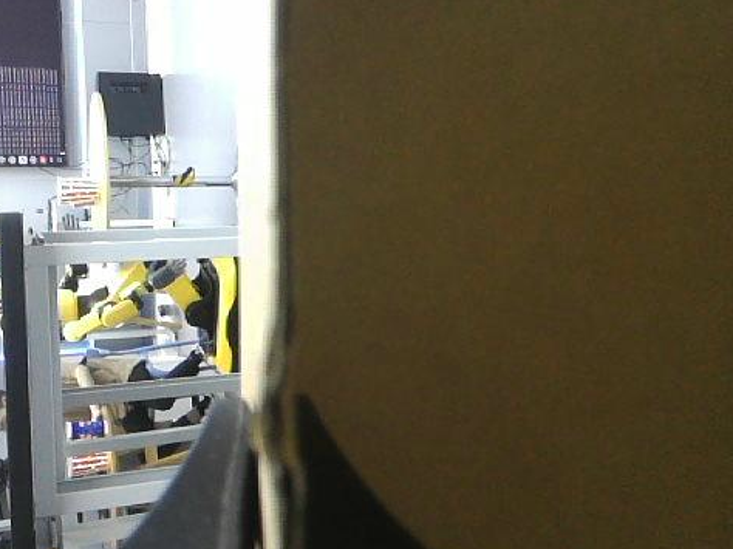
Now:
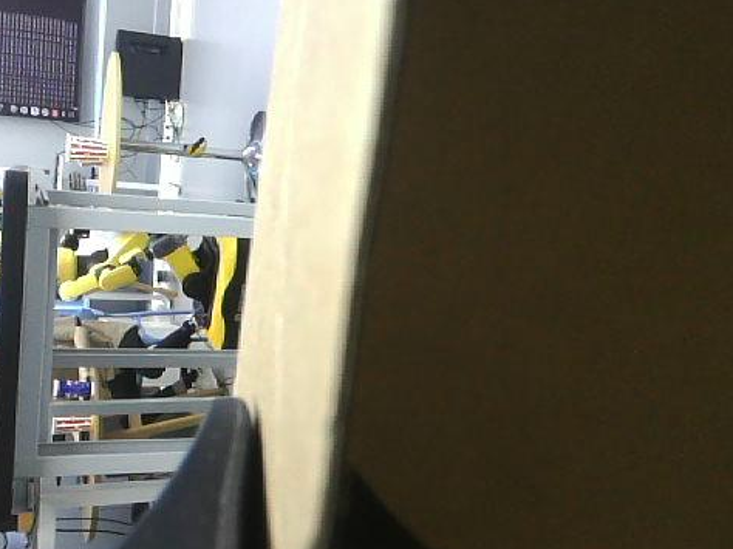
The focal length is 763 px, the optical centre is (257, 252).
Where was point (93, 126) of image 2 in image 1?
[82, 168]
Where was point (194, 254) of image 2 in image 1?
[193, 283]
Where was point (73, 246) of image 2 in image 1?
[73, 287]
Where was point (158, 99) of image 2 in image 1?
[143, 136]
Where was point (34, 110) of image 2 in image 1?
[22, 159]
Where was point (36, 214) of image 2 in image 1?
[32, 253]
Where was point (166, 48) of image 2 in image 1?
[146, 85]
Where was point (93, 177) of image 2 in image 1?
[87, 218]
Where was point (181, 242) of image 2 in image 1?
[180, 271]
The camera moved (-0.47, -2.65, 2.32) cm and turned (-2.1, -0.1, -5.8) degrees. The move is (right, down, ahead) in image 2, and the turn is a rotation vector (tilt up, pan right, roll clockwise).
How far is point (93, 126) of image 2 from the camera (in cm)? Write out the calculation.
In image 1: (82, 168)
Lens distortion: small
Corrected for the turn = (82, 168) rotated by (2.1, 0.1, 5.8) degrees = (93, 122)
Disparity in y = 122 - 126 = -4 px, too small to triangulate
Depth by eye ≈ 603.7 cm
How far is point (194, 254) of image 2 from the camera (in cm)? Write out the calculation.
In image 1: (193, 283)
Lens distortion: small
Corrected for the turn = (193, 283) rotated by (2.1, 0.1, 5.8) degrees = (193, 249)
Disparity in y = 249 - 254 = -5 px, too small to triangulate
Depth by eye ≈ 359.1 cm
